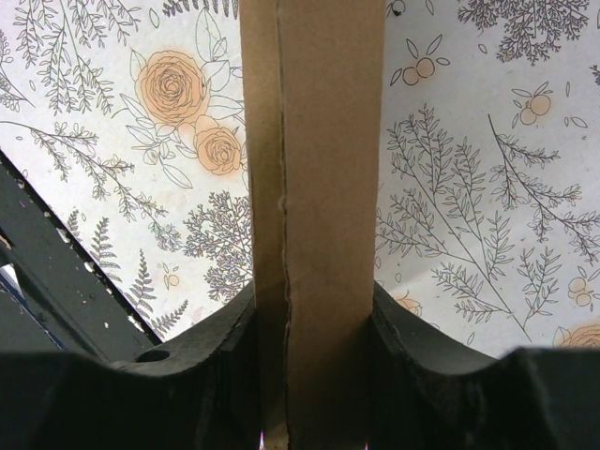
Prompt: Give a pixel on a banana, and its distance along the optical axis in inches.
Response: I can't tell, because I don't see any banana.

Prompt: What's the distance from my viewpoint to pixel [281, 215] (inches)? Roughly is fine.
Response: about 4 inches

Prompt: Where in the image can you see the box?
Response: [318, 169]

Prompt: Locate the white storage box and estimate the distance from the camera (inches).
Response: I don't see the white storage box anywhere in the frame.

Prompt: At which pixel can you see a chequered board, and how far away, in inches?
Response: I don't see the chequered board anywhere in the frame.

